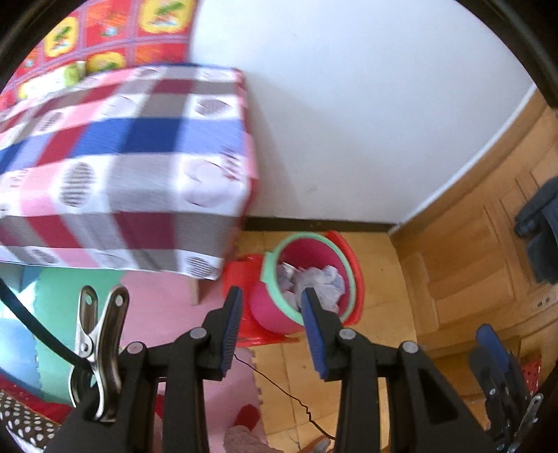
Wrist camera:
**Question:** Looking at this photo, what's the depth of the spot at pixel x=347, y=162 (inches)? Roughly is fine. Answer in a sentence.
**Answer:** In camera coordinates, the spot at pixel x=347, y=162 has a depth of 29in.

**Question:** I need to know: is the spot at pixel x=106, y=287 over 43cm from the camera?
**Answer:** Yep

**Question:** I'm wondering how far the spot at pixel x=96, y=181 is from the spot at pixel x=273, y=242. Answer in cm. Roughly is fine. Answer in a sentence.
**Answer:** The distance from the spot at pixel x=273, y=242 to the spot at pixel x=96, y=181 is 97cm.

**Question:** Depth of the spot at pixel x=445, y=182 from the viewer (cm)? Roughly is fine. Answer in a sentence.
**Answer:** Measured from the camera, the spot at pixel x=445, y=182 is 93cm away.

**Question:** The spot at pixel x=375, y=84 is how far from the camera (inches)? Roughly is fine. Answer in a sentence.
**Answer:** The range from the camera to the spot at pixel x=375, y=84 is 17in.

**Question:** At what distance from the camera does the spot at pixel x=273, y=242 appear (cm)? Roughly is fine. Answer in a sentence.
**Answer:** From the lens, the spot at pixel x=273, y=242 is about 110cm away.

